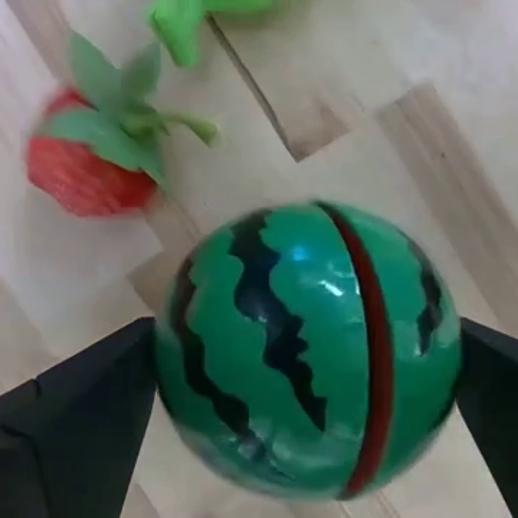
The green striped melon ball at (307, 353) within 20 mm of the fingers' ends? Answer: No
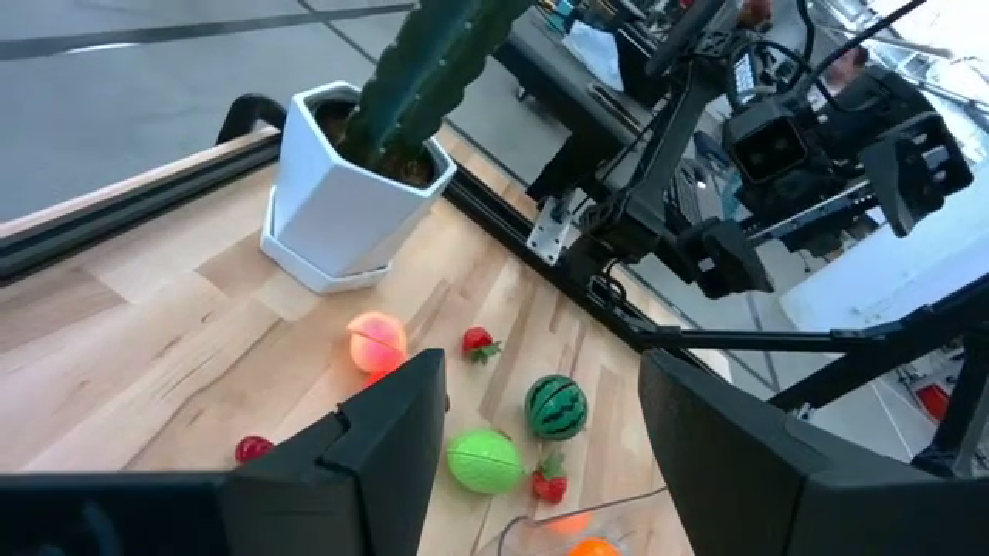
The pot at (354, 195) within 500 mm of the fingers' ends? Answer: Yes
